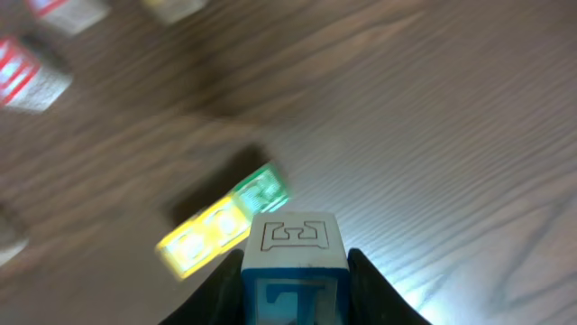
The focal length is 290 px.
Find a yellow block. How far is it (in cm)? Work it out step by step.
Position in the image: (209, 234)
Edges: (166, 262), (242, 213)
Size in pixels = √((242 - 166)² + (262 - 213)²) = 90 px
True size ≈ 6.1 cm
Depth = focal length · true size / size in pixels = 290 · 6.1 / 90 = 19.7 cm
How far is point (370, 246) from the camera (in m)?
0.229
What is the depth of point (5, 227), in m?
0.216
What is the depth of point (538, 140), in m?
0.226
